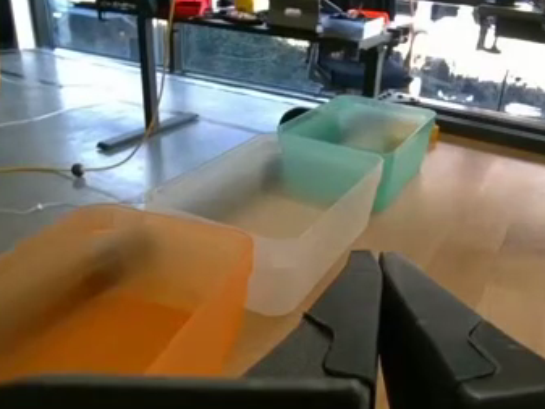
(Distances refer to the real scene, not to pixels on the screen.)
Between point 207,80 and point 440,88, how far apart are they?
6.308 feet

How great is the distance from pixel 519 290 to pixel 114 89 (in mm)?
4041

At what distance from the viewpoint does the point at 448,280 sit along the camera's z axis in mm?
410

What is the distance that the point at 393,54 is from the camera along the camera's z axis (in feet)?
7.922

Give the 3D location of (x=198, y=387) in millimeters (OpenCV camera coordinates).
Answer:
(-5, 12, 37)

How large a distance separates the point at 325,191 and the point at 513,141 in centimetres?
35.7

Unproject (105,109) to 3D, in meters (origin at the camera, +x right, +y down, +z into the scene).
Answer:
(-1.125, -0.656, 3.692)

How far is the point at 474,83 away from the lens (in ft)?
9.565

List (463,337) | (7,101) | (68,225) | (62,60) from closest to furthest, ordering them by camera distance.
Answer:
(463,337) < (68,225) < (7,101) < (62,60)

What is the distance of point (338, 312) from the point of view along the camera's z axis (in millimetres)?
75

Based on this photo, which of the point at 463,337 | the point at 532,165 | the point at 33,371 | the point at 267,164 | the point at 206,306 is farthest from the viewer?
the point at 532,165

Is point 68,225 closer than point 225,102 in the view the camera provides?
Yes

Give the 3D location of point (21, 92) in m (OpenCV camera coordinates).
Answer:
(-1.791, -0.808, 3.940)

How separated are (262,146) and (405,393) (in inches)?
17.80

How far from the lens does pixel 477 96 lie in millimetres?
2929

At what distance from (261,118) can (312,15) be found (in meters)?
1.550

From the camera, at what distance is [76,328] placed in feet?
1.164

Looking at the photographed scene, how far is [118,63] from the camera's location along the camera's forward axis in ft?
15.674

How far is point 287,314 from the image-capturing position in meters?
0.372

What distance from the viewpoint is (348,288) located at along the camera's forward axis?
8.4 cm

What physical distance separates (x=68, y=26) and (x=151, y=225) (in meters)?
5.059

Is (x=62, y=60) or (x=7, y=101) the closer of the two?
(x=7, y=101)

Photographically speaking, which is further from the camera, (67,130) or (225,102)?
(225,102)
